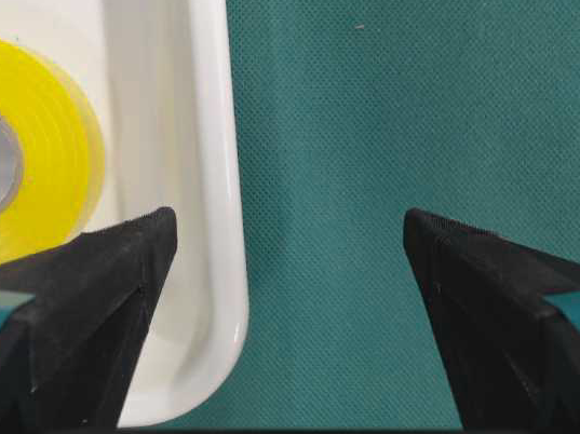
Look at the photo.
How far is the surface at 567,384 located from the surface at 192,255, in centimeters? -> 12.9
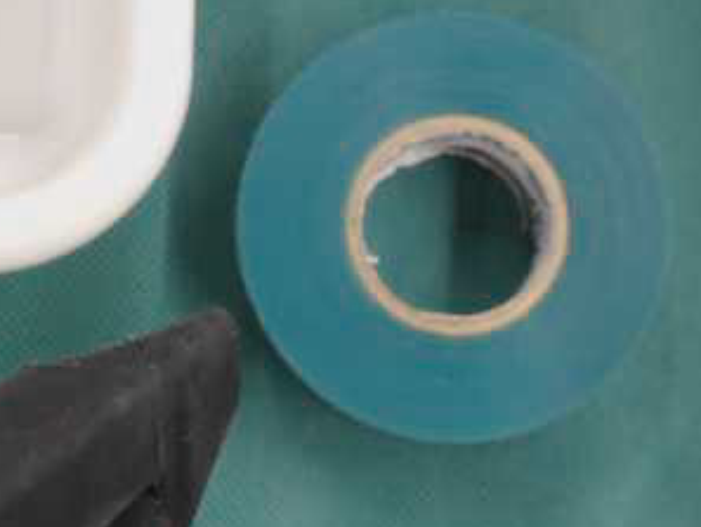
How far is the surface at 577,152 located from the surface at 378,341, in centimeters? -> 4.6
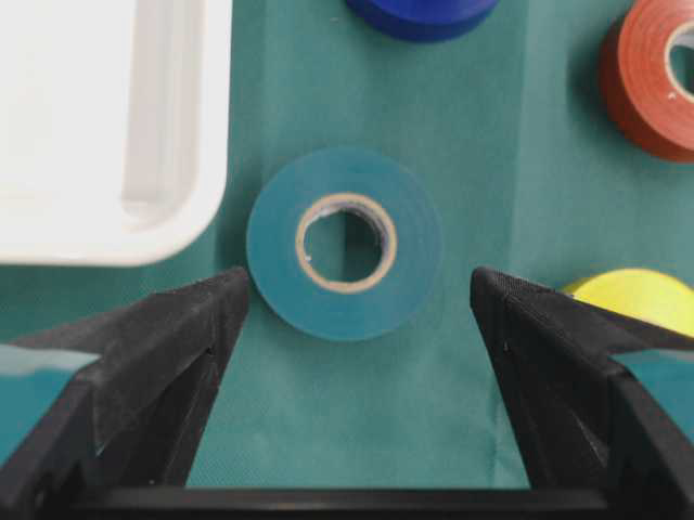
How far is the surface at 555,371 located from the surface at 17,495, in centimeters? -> 8.0
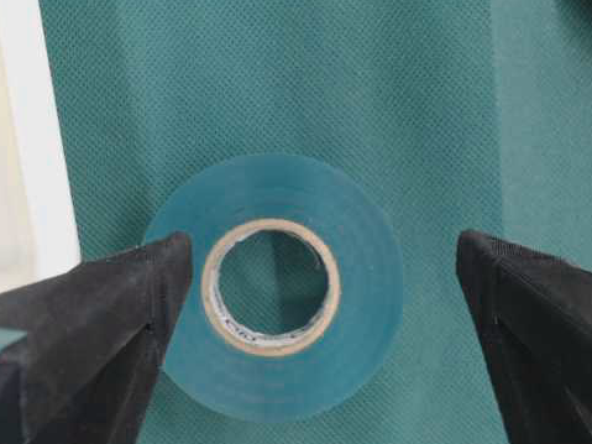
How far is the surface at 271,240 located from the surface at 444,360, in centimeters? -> 6.1
